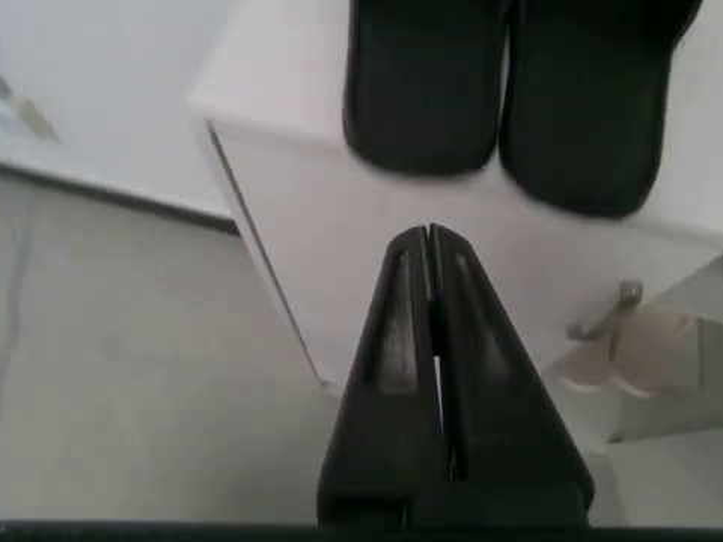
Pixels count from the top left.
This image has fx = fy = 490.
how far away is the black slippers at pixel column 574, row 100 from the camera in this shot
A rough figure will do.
0.25 m
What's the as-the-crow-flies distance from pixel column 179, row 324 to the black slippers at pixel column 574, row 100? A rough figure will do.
1.03 m
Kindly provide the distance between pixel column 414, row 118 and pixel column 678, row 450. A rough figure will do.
0.70 m
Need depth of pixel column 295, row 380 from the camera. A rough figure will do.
1.07 m
